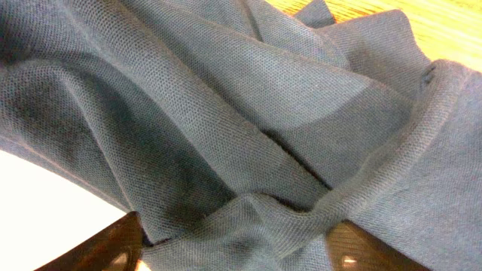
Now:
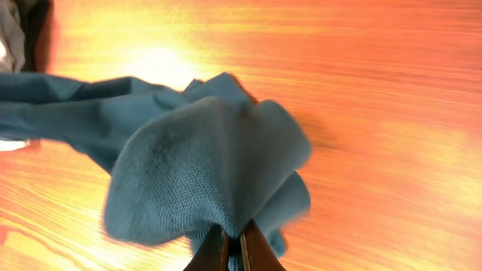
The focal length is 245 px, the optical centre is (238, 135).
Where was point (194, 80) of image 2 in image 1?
[307, 4]
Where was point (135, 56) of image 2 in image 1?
out of view
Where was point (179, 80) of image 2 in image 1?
out of view
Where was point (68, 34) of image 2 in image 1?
out of view
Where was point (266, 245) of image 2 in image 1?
on the gripper
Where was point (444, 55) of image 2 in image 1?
out of view
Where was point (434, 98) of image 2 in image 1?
out of view
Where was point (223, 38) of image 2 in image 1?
out of view
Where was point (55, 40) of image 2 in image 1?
out of view
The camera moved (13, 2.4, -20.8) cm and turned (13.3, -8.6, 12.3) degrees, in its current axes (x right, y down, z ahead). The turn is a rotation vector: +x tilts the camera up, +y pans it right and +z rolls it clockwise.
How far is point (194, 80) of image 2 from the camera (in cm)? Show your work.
Same point in image 1: (307, 4)
Lens distortion: small
Without the rotation = (307, 4) rotated by (-13.3, 8.6, -12.3) degrees = (317, 51)
Disparity in x = 317 - 194 = 123 px
Pixels from centre = 317 - 238 = 79 px
Depth = (focal length * move right - pixels from centre * move ahead) / disparity = (245 * 13 - 79 * (-20.8)) / 123 = (3185 - (-1643.2)) / 123 = 4828.2 / 123 = 39.3 cm
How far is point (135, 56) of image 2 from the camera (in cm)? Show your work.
Same point in image 1: out of view, so can't triangulate
Depth ≈ 42.8 cm
